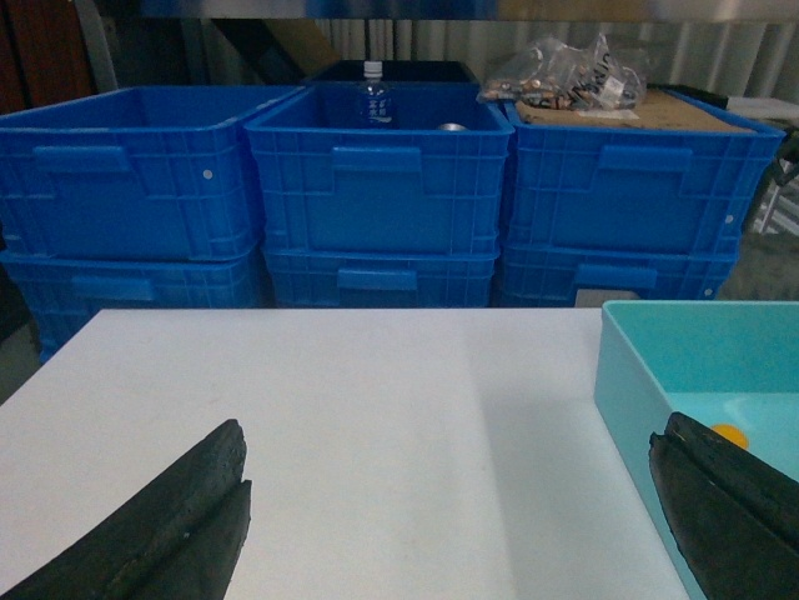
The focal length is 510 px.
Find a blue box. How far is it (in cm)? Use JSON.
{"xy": [415, 188], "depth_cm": 61.0}
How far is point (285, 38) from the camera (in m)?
1.326
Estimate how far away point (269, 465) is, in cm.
41.8
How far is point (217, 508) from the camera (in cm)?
8.7
